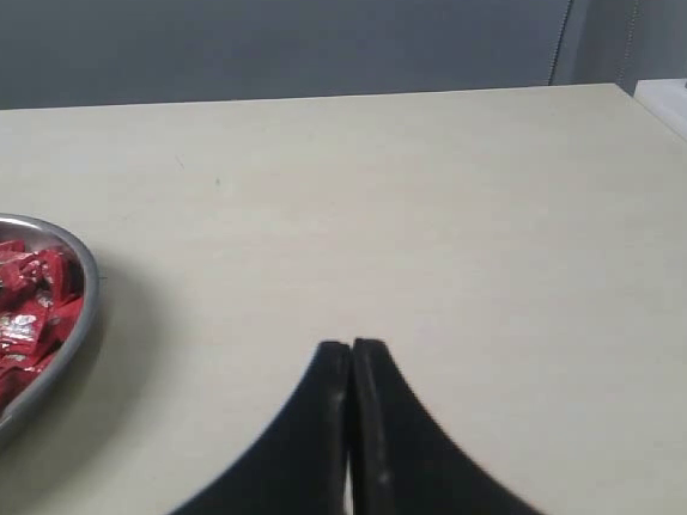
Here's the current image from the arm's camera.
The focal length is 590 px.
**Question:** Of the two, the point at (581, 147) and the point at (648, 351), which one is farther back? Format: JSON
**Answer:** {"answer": "point at (581, 147)"}

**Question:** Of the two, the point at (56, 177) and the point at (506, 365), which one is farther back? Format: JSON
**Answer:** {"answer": "point at (56, 177)"}

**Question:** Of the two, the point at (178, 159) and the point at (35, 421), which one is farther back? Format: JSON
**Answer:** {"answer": "point at (178, 159)"}

